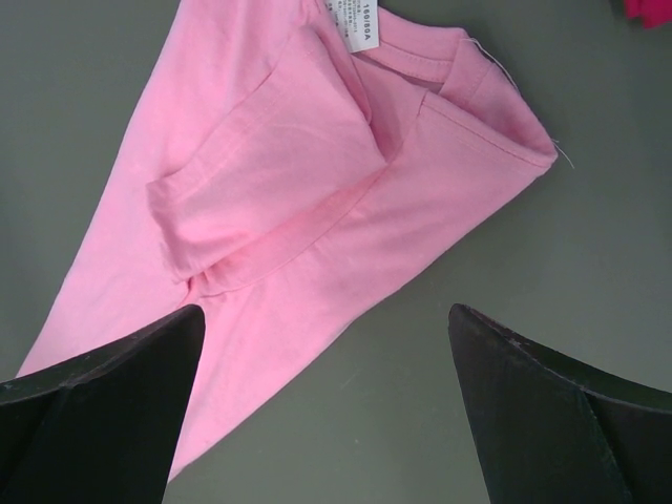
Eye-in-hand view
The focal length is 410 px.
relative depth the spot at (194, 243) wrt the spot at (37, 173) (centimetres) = -9.2
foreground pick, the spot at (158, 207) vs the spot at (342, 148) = spot at (342, 148)
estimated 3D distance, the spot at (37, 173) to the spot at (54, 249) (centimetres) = 7.8
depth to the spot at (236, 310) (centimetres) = 31.5
